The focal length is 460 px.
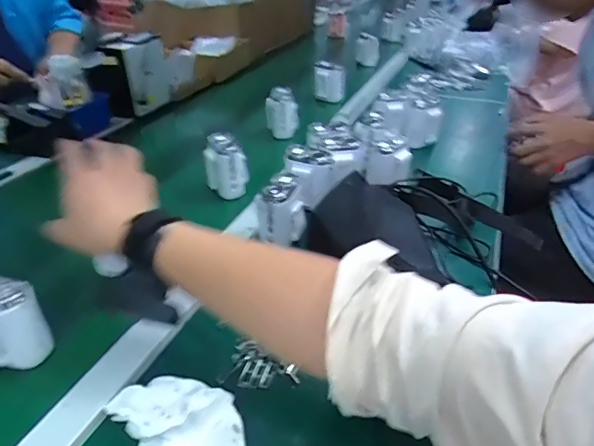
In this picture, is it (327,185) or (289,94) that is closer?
(327,185)

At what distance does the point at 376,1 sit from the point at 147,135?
2128 mm

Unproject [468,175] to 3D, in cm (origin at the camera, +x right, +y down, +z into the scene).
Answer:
(28.8, -8.0, 76.7)

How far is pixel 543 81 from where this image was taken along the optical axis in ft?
5.063

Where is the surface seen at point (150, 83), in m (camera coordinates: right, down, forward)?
(-0.308, -0.294, 0.959)

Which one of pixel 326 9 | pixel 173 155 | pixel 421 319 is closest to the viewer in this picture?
pixel 421 319

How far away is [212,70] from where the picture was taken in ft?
3.874

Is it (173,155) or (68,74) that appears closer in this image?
(68,74)

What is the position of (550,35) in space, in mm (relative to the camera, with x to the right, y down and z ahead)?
(745, -551, 1340)

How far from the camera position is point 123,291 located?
388mm

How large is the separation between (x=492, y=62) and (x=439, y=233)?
827 mm

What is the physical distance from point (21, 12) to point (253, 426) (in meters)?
1.273

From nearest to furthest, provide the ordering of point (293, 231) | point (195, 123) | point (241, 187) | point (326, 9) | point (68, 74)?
point (293, 231) < point (241, 187) < point (68, 74) < point (195, 123) < point (326, 9)

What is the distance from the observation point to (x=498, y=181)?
2.456 feet

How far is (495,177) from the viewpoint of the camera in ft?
2.474

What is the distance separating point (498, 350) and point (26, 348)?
1.337 ft

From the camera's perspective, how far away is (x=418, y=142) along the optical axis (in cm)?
87.1

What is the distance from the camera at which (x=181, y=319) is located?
0.393 m

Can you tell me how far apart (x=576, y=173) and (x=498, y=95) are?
0.959ft

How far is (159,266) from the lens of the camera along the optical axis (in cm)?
37.5

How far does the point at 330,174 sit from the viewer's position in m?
0.619

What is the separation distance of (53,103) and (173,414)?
0.716 meters

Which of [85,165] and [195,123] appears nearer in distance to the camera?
[85,165]
